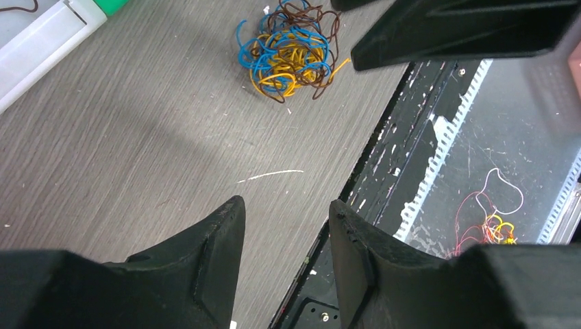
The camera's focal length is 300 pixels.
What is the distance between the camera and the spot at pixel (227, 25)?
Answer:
Roughly 29.5 centimeters from the viewpoint.
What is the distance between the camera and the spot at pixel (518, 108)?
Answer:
The spot at pixel (518, 108) sits about 50.1 centimeters away.
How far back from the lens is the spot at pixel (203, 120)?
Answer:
Roughly 29.9 centimeters.
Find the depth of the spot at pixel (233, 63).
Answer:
Roughly 30.3 centimeters from the viewpoint.
